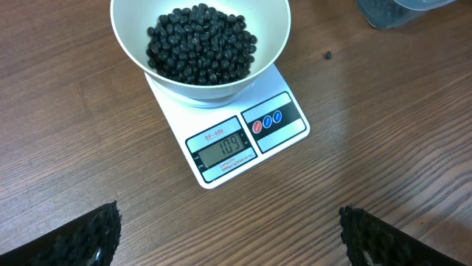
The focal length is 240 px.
how much the gripper must go left-right, up-down and front-back for touching the bowl at (x=135, y=14) in cm? Return JSON. Count left and up and forward as positive.
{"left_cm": 10.4, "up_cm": 7.5, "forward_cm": 20.2}
Is the scale at (x=233, y=129) on the gripper's line, within 3 cm? Return JSON.
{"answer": false}
How far away from the viewer does the scale at (x=233, y=129) sit in cm? Return JSON.
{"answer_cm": 28.0}
